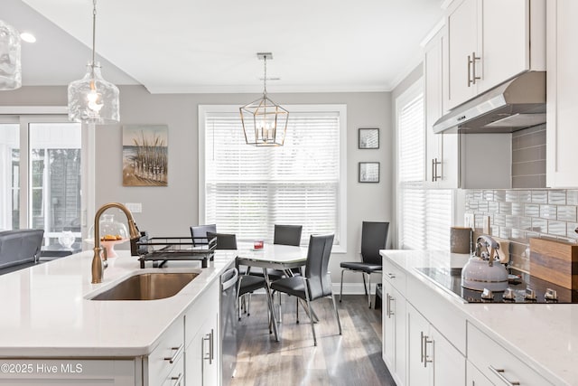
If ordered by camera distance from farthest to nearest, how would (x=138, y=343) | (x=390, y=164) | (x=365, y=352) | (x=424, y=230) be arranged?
(x=390, y=164) > (x=424, y=230) > (x=365, y=352) > (x=138, y=343)

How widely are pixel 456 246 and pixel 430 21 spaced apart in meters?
1.71

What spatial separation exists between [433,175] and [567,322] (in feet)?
5.02

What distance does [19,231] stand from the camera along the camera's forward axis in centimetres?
335

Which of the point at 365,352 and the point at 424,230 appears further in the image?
the point at 424,230

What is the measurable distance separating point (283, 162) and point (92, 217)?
8.35ft

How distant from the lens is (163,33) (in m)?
3.31

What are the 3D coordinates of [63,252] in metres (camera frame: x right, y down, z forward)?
(-2.90, 0.77, 5.19)

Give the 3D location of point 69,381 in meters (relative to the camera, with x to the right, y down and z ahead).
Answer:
(-0.61, 0.53, 1.12)

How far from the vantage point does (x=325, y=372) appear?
2.91 m

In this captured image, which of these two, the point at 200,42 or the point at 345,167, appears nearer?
the point at 200,42

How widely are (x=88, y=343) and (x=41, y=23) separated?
3.26 meters

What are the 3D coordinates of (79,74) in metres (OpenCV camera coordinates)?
(-2.45, -1.38, 4.70)

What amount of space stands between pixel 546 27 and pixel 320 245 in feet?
7.56

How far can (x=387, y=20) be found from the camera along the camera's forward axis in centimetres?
306

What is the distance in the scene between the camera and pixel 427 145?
293cm

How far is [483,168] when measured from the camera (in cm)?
242

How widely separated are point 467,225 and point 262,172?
283 cm

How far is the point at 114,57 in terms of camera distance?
3914mm

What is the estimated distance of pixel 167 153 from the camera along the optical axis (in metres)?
5.10

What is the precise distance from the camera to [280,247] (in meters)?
4.27

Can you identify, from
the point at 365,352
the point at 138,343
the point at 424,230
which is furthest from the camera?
the point at 424,230

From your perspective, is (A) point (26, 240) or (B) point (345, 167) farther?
(B) point (345, 167)
